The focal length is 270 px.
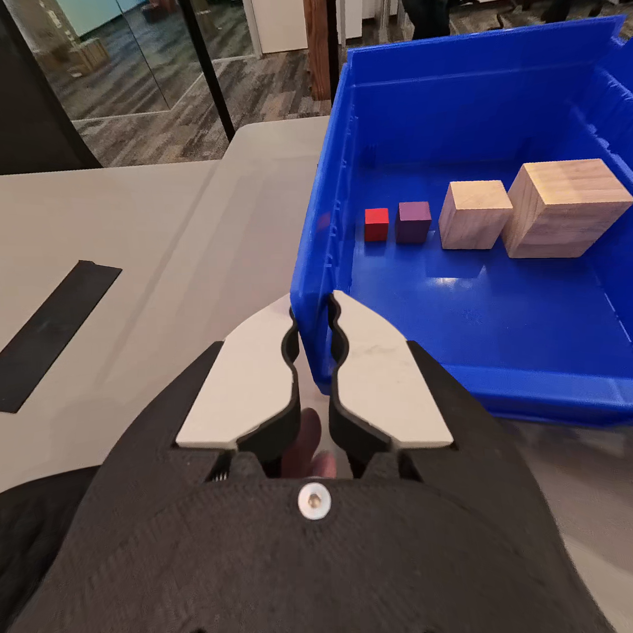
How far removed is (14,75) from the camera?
1.834 feet

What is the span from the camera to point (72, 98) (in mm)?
2964

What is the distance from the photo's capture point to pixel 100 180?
0.473 meters

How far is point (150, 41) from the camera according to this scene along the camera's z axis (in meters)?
3.837

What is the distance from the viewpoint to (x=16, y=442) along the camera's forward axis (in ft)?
0.775

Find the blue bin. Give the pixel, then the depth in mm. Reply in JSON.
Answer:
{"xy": [479, 113], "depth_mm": 258}

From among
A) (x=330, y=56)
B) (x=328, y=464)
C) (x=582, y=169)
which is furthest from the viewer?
(x=330, y=56)

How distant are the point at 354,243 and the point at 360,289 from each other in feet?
0.168

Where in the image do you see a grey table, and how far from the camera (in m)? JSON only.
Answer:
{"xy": [137, 239], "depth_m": 0.371}

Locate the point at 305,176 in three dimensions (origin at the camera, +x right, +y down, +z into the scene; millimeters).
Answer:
(-13, -171, 325)

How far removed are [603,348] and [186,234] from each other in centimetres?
36.8

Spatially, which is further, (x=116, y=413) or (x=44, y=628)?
(x=116, y=413)

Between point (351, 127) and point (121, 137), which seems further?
point (121, 137)

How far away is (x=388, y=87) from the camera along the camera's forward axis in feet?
0.830

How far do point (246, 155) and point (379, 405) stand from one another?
0.406 m

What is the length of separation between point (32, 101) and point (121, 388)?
31.00 inches

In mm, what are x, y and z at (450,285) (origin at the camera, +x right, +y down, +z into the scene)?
(107, -25, 213)

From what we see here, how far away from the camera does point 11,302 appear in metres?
0.332

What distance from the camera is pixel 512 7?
2871mm
